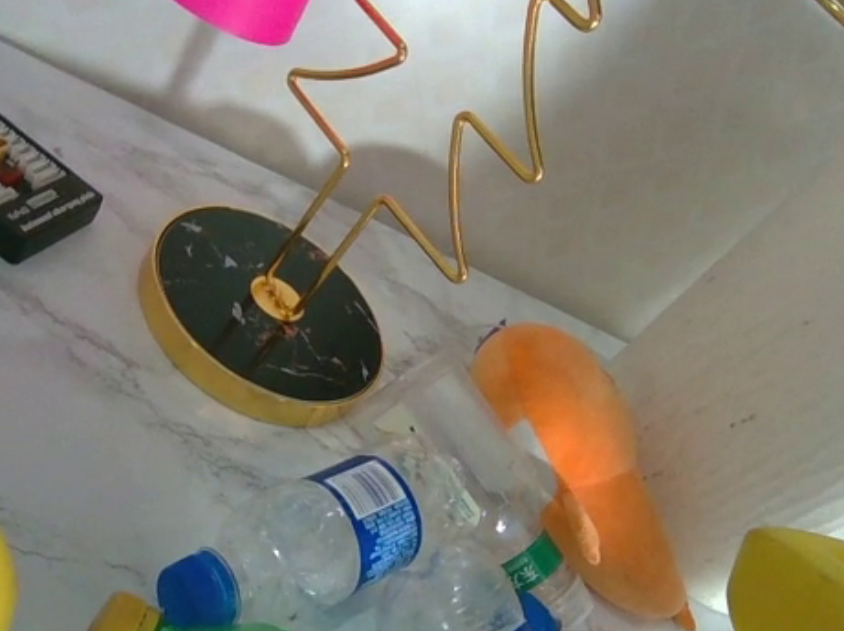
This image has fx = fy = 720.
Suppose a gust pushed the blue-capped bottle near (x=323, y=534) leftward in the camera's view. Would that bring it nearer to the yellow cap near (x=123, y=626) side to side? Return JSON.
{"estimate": "yes"}

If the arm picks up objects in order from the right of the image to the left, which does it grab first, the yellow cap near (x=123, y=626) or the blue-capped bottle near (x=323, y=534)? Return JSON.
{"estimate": "the blue-capped bottle"}

